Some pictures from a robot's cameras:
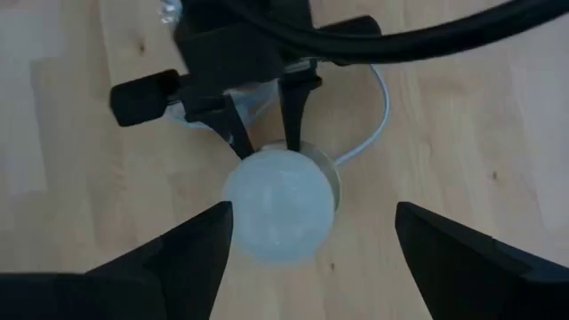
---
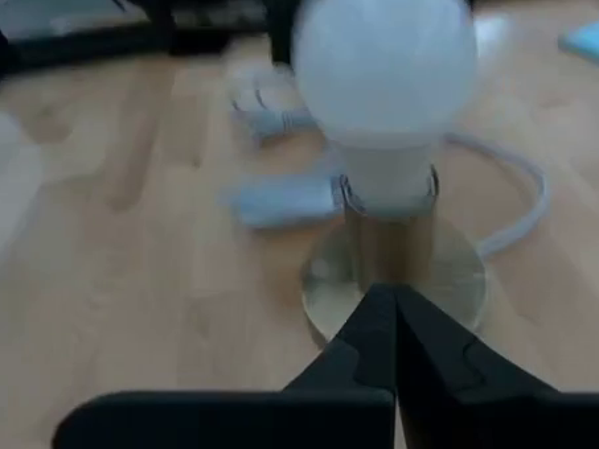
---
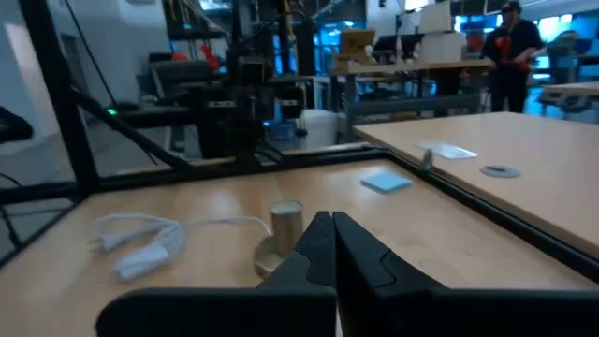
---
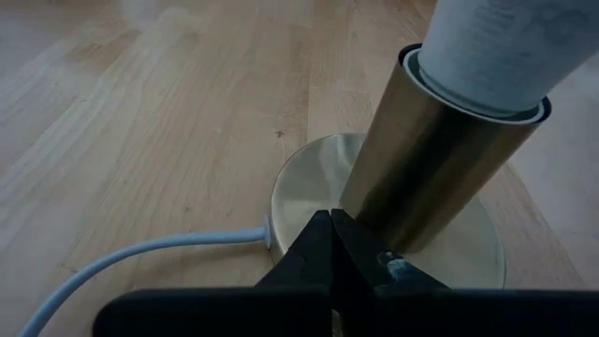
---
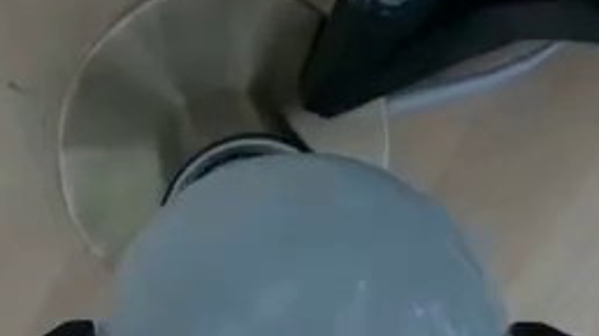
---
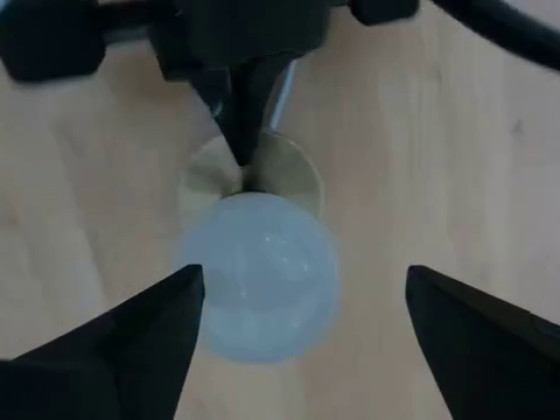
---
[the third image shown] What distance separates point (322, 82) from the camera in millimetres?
3466 mm.
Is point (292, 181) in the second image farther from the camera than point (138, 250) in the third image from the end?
Yes.
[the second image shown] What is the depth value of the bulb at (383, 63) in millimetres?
119 mm.
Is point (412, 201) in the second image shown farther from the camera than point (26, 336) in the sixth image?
No.
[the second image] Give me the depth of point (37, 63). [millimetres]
524 mm.
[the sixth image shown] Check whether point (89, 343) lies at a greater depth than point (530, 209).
No.
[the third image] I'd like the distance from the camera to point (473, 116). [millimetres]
1228 mm.
